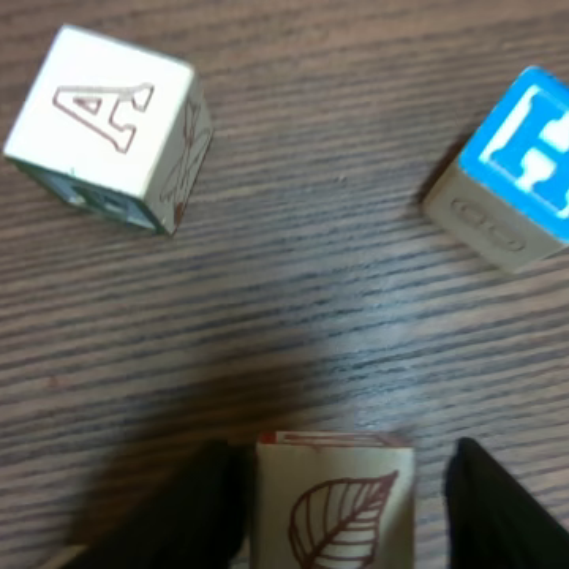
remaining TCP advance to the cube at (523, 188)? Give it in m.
0.033 m along the approach axis.
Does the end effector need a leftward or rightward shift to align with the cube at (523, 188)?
Right.
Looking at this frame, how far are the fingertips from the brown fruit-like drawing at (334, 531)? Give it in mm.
Distance is 11 mm.
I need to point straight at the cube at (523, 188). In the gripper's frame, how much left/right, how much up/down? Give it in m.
Shift 0.041 m to the right and 0.044 m up.
